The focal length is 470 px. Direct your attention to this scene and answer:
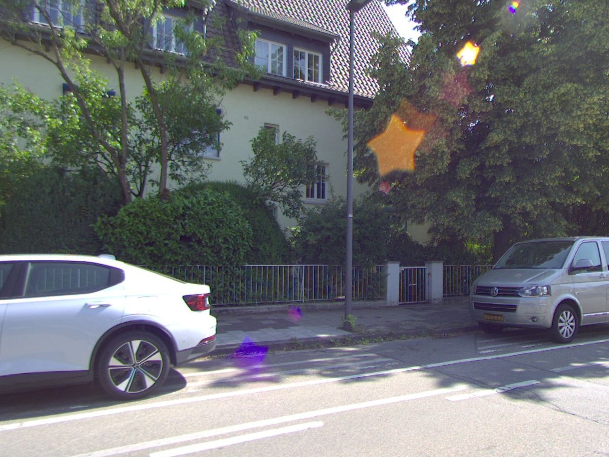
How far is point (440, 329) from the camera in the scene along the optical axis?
9.34m

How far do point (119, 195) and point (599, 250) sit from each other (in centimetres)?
979

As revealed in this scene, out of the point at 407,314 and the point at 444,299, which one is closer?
the point at 407,314

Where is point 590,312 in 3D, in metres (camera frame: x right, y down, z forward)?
(5.43, 1.53, 8.41)

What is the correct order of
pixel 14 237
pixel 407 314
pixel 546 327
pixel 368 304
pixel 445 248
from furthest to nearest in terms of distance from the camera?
pixel 445 248
pixel 368 304
pixel 407 314
pixel 14 237
pixel 546 327

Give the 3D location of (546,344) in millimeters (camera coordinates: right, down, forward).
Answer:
(4082, 1868, 7510)

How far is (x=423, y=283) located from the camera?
43.8 ft

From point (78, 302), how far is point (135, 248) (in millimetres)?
5105

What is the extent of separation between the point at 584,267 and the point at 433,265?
201 inches

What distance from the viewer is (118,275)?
5082mm

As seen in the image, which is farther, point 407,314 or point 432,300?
point 432,300

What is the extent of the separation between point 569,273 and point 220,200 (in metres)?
7.44

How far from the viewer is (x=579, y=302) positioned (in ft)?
26.8

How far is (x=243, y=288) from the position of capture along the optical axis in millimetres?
10919

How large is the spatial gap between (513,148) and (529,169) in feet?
2.41

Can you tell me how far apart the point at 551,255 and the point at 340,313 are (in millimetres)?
4791

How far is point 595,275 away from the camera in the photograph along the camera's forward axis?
8.45 m

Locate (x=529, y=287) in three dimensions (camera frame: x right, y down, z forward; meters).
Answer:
(4.04, 1.00, 8.03)

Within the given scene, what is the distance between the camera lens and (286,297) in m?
11.4

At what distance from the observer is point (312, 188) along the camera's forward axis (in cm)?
1842

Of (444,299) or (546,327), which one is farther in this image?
(444,299)

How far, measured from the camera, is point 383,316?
33.6 feet

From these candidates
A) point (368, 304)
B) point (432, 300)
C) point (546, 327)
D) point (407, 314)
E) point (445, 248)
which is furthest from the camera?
point (445, 248)
